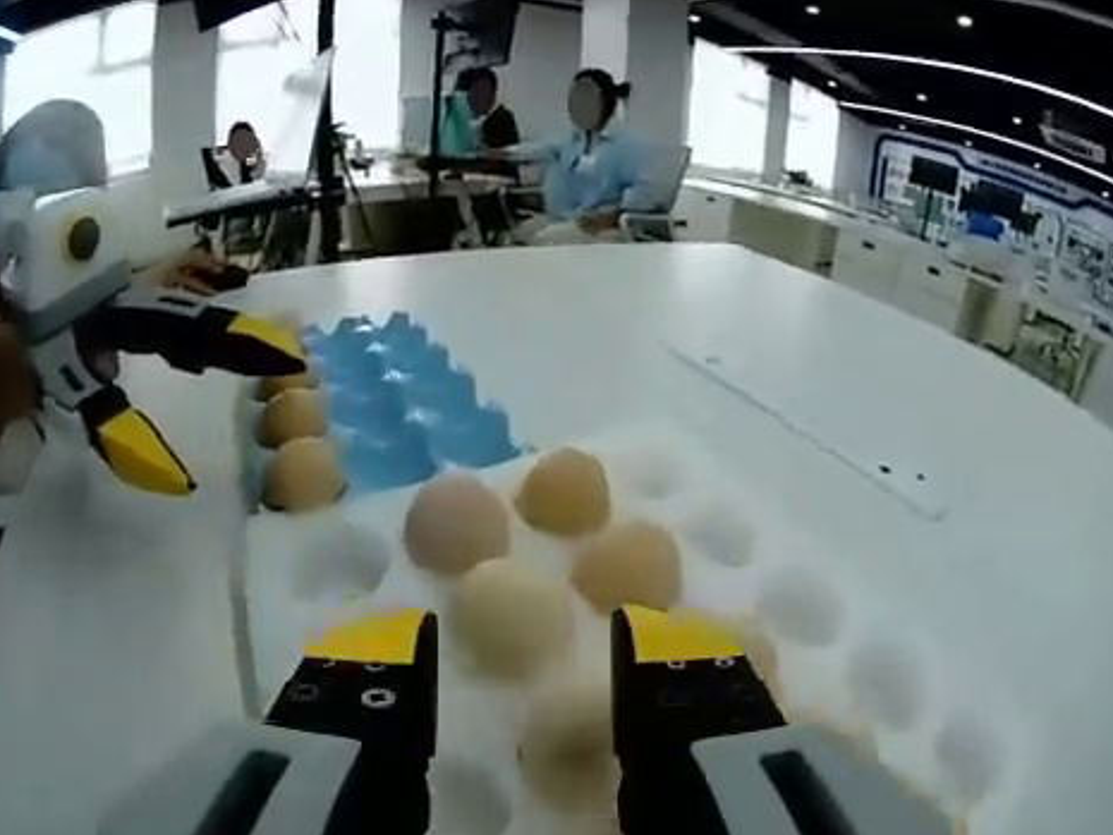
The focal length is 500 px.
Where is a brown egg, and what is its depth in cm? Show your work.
Location: (566, 491)
Endpoints: (518, 491), (609, 491)
Apparent size = 609 − 518 = 91 px
Physical size ≈ 4.0 cm
Distance = focal length × physical size / apparent size = 500 × 4.0 / 91 = 22.0 cm
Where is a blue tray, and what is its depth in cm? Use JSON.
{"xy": [410, 419], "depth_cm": 27.4}
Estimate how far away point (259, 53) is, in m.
3.28
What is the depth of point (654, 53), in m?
3.67
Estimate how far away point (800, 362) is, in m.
0.47
